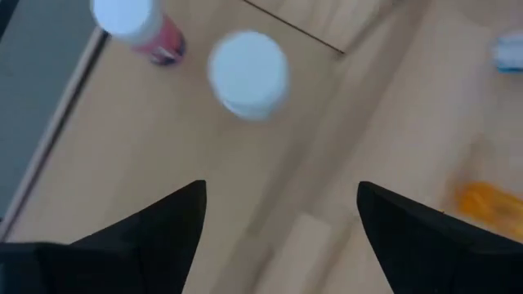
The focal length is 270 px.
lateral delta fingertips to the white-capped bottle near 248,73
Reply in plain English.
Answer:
Lining my fingers up with the white-capped bottle near 248,73 takes a sideways move of 0.7 in left.
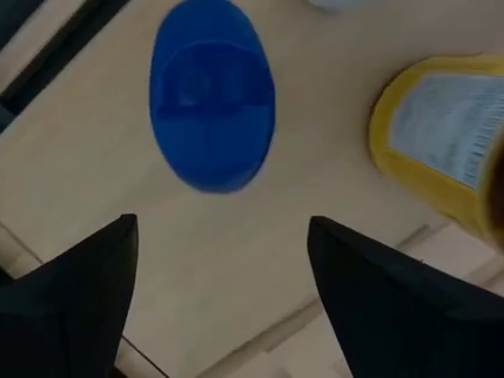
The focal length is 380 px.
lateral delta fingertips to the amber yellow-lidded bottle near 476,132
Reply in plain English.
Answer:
Lining my fingers up with the amber yellow-lidded bottle near 476,132 takes a sideways move of 3.1 in right.
